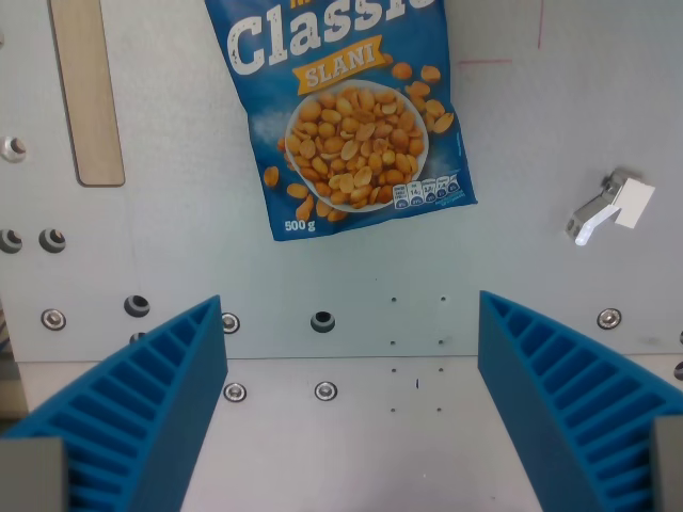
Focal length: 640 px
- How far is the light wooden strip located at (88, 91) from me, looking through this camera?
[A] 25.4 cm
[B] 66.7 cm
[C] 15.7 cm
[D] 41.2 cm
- D
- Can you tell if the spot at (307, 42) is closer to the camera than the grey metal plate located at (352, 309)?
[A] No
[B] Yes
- B
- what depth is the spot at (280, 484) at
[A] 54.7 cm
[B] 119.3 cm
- A
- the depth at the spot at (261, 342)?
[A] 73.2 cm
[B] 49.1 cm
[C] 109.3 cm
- B
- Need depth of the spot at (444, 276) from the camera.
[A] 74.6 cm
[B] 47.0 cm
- B
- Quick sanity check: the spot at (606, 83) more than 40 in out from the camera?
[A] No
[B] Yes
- A
